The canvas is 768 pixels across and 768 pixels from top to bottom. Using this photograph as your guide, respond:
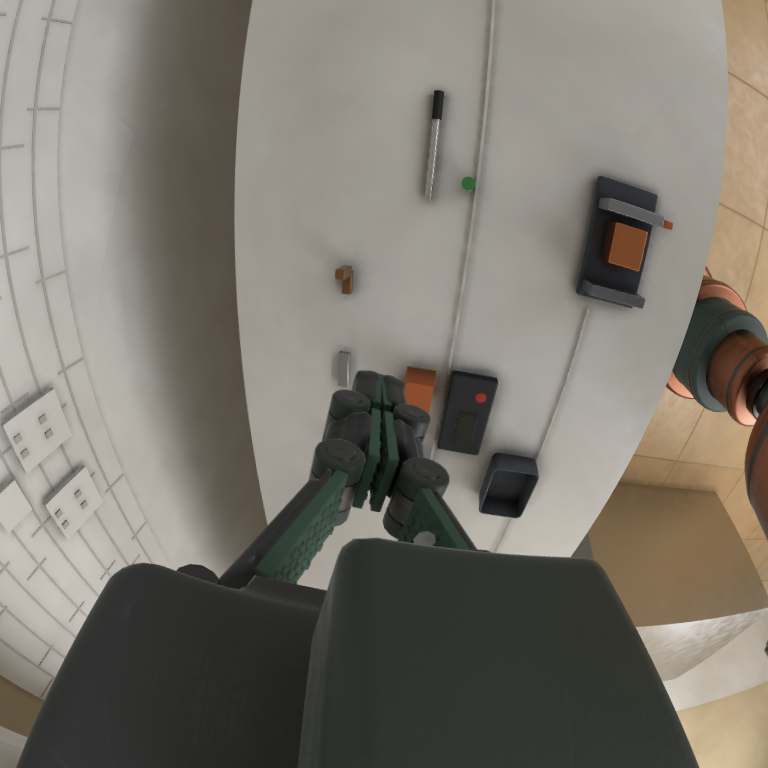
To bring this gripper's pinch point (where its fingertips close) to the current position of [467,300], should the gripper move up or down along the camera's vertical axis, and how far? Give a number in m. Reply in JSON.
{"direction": "up", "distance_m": 0.127}

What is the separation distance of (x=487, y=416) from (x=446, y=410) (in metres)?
0.064

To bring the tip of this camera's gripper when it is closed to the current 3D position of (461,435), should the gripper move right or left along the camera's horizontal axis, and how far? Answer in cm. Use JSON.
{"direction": "right", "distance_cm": 12.6}

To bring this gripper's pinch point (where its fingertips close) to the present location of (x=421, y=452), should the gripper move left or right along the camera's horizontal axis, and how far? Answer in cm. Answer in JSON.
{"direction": "right", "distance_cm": 1.8}

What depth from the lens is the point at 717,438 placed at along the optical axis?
1.362 m

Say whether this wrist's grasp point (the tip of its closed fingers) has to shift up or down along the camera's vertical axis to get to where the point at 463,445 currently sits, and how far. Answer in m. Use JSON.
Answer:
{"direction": "down", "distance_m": 0.086}

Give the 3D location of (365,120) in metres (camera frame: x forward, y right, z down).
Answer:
(0.397, -0.024, -0.344)

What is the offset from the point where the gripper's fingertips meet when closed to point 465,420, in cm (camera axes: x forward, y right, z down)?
(38.2, 12.9, 4.3)

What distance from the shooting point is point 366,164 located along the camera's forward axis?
426 millimetres

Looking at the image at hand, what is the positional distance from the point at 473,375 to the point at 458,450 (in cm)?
13.4

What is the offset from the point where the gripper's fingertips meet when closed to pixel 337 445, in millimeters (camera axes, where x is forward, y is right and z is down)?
(-60, -10, 6)

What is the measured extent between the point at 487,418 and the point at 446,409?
65 millimetres

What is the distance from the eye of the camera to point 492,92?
1.140 feet

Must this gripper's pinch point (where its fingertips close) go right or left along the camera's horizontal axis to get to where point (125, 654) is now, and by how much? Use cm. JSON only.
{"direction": "left", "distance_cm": 2.5}

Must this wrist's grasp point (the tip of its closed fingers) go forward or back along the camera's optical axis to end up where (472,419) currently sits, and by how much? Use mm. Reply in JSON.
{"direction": "forward", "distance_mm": 379}

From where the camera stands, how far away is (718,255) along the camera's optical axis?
1009 mm

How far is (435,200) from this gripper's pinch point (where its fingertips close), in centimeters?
36.8

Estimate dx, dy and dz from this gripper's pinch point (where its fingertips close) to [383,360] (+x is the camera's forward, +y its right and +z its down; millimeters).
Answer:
(386, 3, -48)

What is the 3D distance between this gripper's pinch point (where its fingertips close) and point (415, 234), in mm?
360

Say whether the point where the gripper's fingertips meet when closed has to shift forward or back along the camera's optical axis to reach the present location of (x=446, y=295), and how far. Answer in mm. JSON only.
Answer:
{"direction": "forward", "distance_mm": 319}
